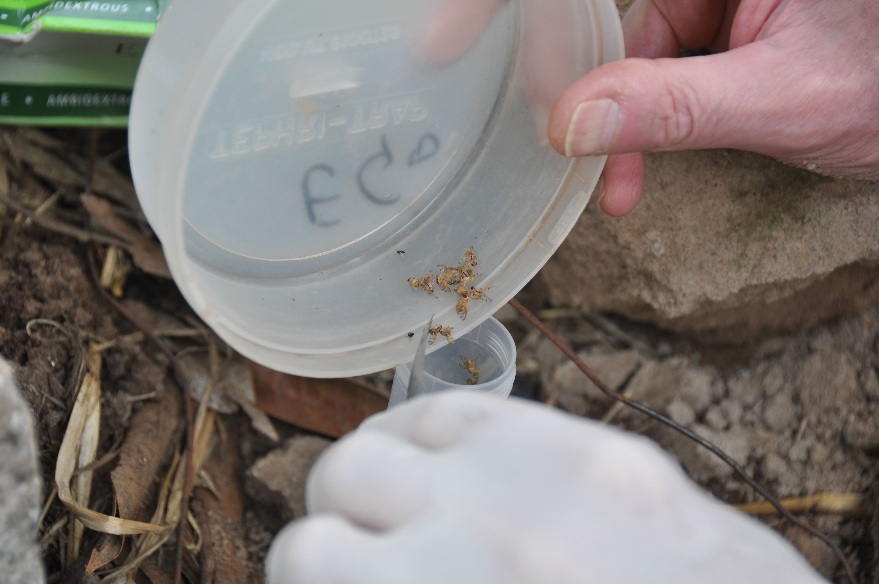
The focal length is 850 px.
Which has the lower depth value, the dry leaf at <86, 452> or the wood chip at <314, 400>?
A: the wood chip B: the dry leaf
B: the dry leaf
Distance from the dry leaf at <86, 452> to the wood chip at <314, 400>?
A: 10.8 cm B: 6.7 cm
B: 6.7 cm
